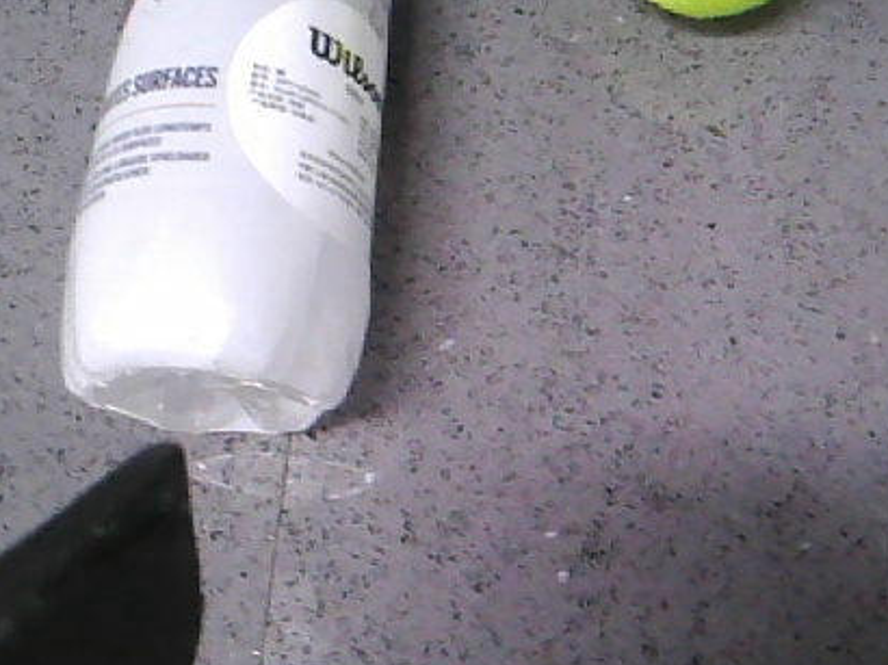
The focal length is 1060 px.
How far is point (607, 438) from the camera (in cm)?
29.1
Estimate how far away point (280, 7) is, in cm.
27.8
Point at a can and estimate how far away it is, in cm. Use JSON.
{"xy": [219, 256], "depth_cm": 24.5}
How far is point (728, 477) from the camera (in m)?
0.285
